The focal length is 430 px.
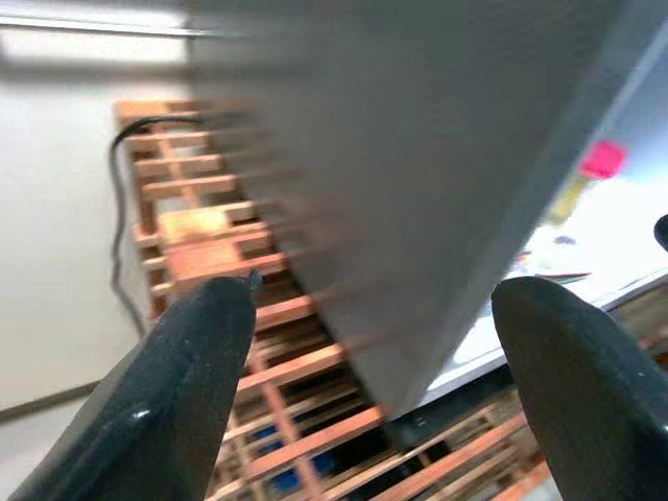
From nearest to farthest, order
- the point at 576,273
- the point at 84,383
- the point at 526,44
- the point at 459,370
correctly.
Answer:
the point at 526,44 < the point at 459,370 < the point at 576,273 < the point at 84,383

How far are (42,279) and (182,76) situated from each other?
12.45 inches

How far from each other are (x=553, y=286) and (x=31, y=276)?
60.9 cm

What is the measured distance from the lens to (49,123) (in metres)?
0.415

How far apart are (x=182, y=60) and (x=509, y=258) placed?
0.412 meters

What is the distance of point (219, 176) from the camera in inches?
15.01

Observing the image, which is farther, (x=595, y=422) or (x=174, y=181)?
(x=174, y=181)

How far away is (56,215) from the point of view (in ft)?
1.586

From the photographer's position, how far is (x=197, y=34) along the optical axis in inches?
14.92

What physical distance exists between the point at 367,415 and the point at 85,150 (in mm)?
403

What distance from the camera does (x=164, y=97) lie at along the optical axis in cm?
44.9

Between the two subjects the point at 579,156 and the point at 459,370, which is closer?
the point at 579,156

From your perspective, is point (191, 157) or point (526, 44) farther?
point (191, 157)

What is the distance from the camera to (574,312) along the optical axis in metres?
0.077

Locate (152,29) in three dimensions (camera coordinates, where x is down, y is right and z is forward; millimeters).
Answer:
(-210, -174, 399)

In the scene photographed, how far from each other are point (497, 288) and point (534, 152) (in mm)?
48

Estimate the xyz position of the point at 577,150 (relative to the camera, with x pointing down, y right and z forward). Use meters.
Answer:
(-0.029, 0.069, 0.120)

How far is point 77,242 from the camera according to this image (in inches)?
20.49

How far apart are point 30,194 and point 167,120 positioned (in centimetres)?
17.5

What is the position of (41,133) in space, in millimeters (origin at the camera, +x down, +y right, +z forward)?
(-118, -292, 417)

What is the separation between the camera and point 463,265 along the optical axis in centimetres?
16.1

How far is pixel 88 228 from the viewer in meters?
0.513

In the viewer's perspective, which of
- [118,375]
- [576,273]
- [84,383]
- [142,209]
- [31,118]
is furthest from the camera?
[84,383]
